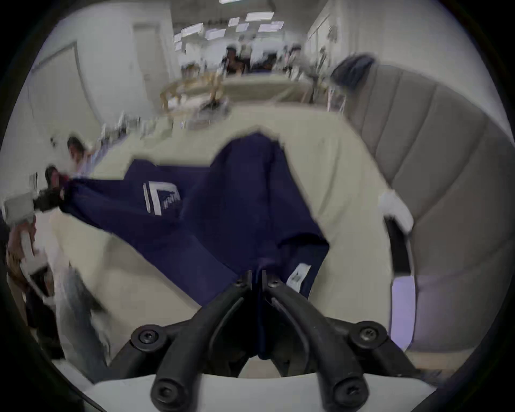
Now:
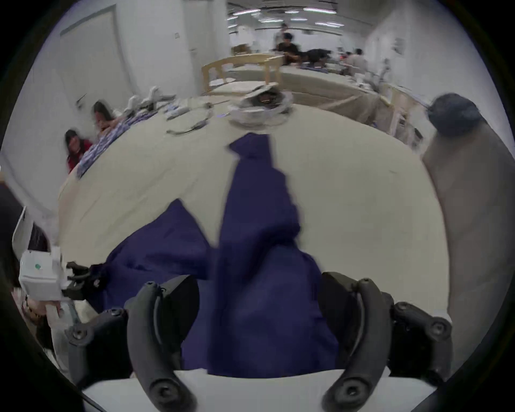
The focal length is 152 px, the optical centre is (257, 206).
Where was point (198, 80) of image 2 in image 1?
[154, 102]
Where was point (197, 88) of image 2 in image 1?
[155, 113]
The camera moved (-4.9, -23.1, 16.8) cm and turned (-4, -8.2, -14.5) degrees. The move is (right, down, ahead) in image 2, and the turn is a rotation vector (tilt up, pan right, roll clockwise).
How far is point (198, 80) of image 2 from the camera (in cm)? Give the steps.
Same point in image 1: (154, 102)
Lens distortion: too large to triangulate
Depth by eye ≈ 206.2 cm
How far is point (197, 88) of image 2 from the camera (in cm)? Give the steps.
Same point in image 1: (155, 113)
Lens distortion: too large to triangulate
Depth by eye ≈ 214.6 cm
